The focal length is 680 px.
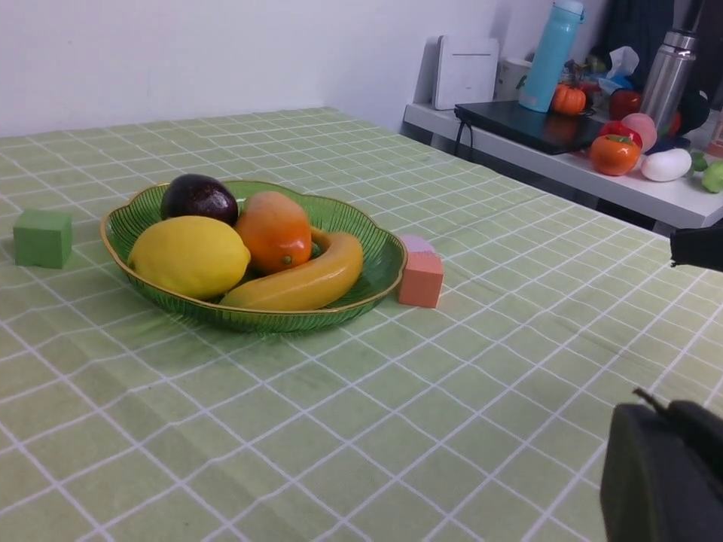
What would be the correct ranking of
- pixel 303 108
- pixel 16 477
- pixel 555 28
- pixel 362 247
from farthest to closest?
pixel 555 28, pixel 303 108, pixel 362 247, pixel 16 477

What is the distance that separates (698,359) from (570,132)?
803mm

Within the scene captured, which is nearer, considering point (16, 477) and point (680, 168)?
point (16, 477)

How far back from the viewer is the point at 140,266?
1.668ft

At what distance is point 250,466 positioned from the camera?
40.7 centimetres

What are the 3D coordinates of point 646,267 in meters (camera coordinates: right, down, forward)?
(0.340, -0.004, 0.799)

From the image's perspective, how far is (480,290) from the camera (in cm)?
67.9

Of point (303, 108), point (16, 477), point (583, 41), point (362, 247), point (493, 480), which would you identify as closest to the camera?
point (16, 477)

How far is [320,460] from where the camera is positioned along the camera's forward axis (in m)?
0.426

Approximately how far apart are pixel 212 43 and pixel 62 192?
36.0cm

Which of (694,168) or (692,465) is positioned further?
(694,168)

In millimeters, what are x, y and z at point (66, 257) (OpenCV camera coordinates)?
(-240, -11, 568)

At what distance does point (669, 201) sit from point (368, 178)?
52.5 centimetres

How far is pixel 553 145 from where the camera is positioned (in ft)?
4.040

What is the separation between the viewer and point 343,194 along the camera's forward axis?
0.849 m

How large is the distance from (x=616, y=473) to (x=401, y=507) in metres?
0.315

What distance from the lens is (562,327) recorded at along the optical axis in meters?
0.639

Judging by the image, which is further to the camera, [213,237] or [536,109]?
[536,109]

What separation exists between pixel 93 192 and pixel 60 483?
0.413m

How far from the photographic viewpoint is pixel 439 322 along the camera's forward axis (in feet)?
1.997

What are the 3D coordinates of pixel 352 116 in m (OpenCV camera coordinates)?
(-0.016, -0.269, 1.188)

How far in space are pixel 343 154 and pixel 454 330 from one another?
45.8 cm

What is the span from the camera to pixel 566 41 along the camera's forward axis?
4.571ft
